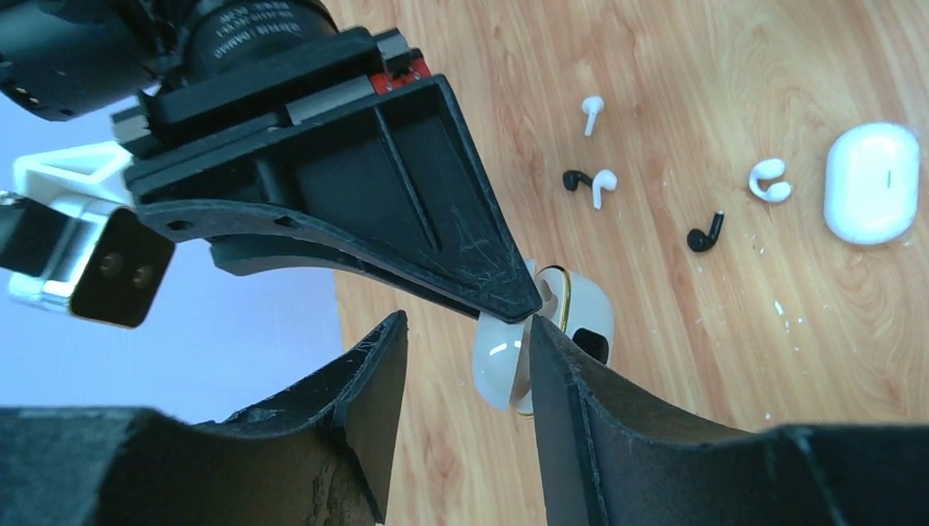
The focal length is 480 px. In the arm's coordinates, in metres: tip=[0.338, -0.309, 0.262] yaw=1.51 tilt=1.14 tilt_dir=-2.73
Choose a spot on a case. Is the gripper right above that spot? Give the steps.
Case: at (581, 312)
Going straight down, the gripper lands at: (489, 321)
Gap right in the image ≈ 0.019 m
Gap up in the image ≈ 0.003 m
Image right, in the arm's axes = (cos(yaw), sin(yaw)) = (cos(1.51), sin(1.51)) = (0.061, 0.998)
Image up, in the arm's axes = (-sin(yaw), cos(yaw)) = (-0.998, 0.061)
Move = gap right × image right + gap up × image up = 0.019 × (0.061, 0.998) + 0.003 × (-0.998, 0.061) = (-0.002, 0.019) m
New position = tip + move = (0.338, -0.309) + (-0.002, 0.019) = (0.336, -0.290) m
Distance to move = √((-0.002)² + 0.019²) = 0.019 m
Lined up (within 0.02 m)? 0.019 < 0.02, so yes
